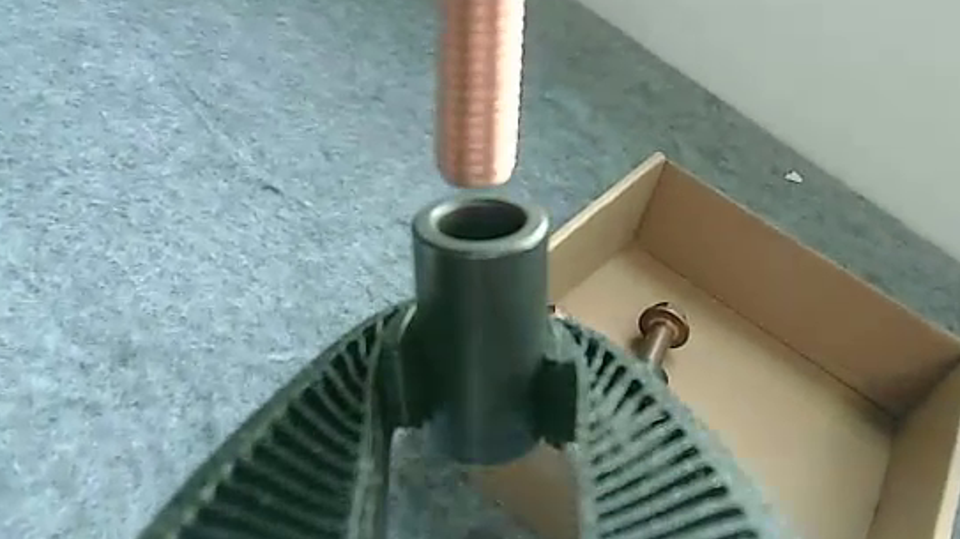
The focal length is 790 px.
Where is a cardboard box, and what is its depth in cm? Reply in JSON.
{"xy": [842, 400], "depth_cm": 33.6}
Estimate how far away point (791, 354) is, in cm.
34.8
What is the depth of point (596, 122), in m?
0.46
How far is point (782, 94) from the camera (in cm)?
48.9
